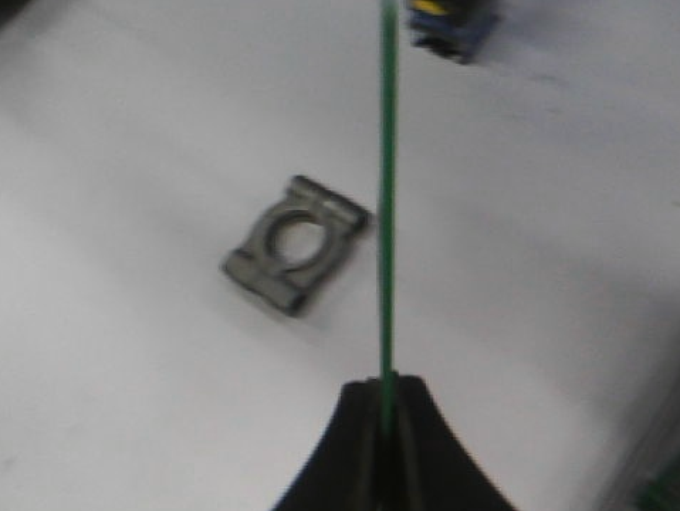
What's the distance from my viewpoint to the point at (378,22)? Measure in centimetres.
34.1

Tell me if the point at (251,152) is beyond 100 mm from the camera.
Yep.

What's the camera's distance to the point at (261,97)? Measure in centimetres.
33.8

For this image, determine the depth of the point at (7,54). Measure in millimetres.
390

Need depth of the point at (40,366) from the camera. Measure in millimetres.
301

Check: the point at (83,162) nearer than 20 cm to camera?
Nope.

